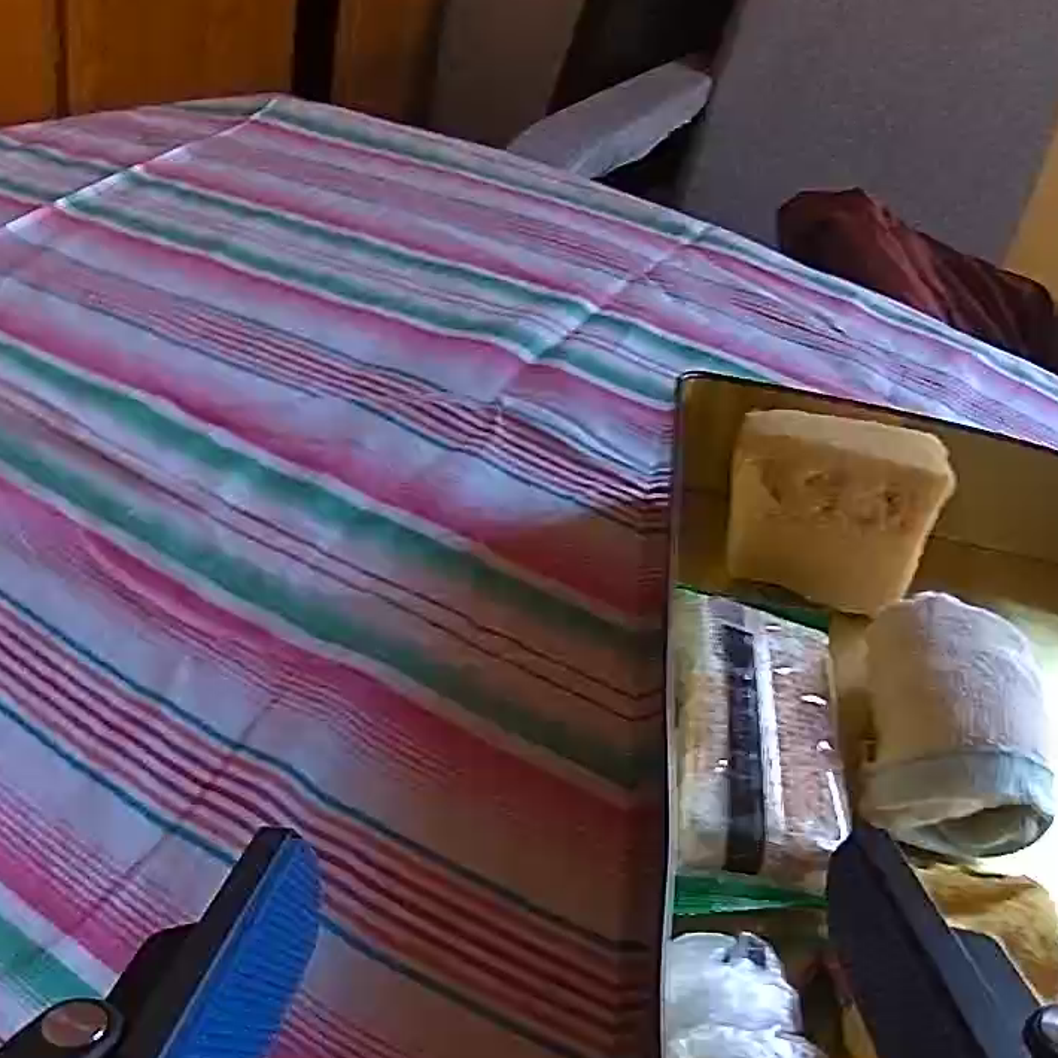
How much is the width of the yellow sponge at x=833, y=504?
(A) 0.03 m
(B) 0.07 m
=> B
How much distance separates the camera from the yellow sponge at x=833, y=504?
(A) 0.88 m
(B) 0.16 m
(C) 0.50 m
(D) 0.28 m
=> D
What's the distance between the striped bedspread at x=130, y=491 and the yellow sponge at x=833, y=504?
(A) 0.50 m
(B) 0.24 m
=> B
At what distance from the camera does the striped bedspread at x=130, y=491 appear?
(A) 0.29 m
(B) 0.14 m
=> A
